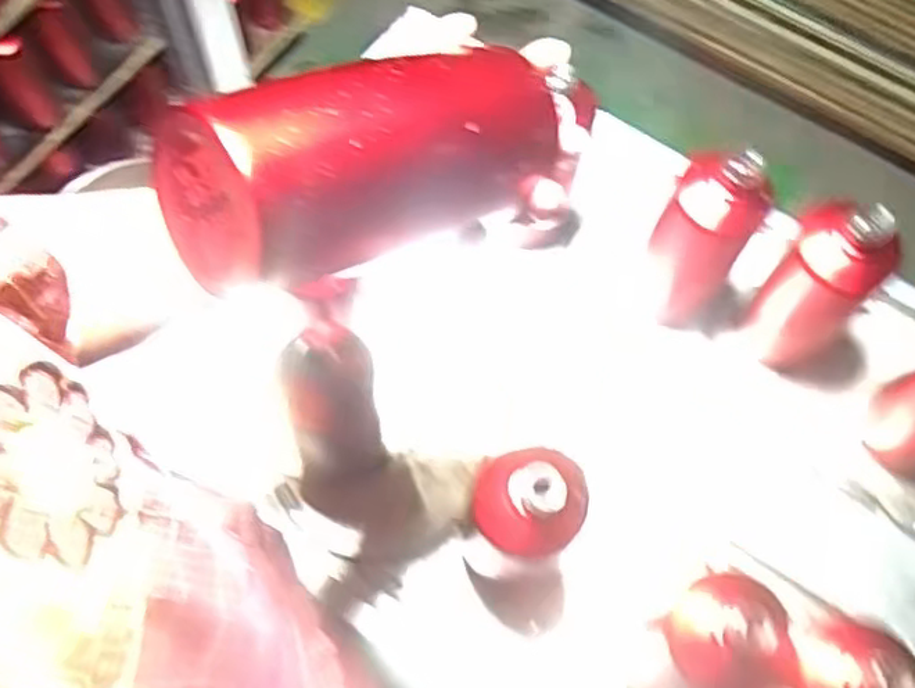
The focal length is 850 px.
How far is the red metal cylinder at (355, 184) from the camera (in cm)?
34.6
